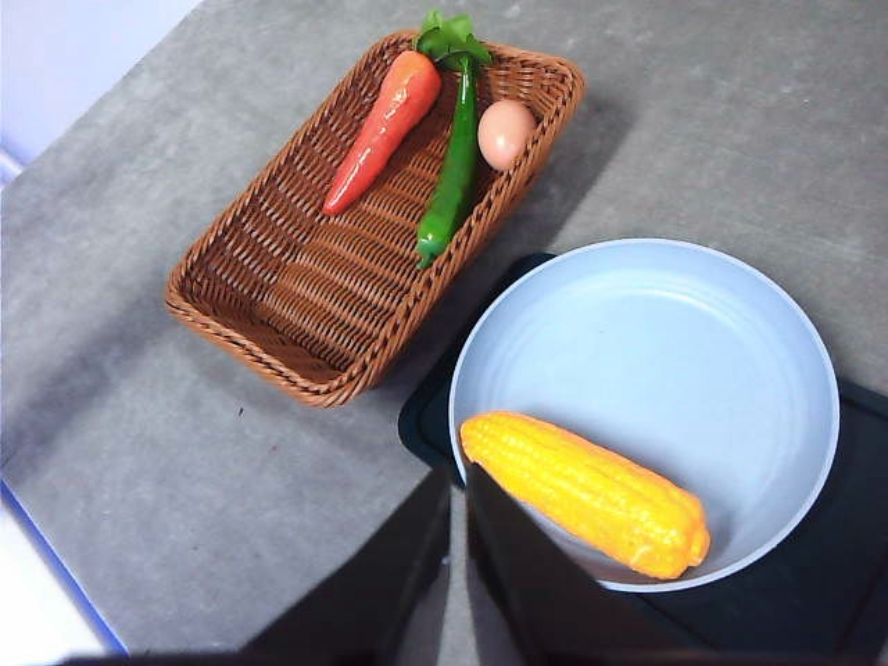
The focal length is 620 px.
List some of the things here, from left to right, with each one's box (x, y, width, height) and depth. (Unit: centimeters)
- brown wicker basket: [166, 31, 418, 376], 45.9 cm
- red carrot: [323, 50, 118, 165], 47.2 cm
- black mat: [398, 254, 490, 404], 29.0 cm
- green chili pepper: [415, 11, 76, 257], 47.1 cm
- light blue plate: [450, 239, 389, 353], 36.0 cm
- yellow corn cob: [461, 412, 249, 167], 28.9 cm
- brown egg: [477, 100, 59, 71], 43.5 cm

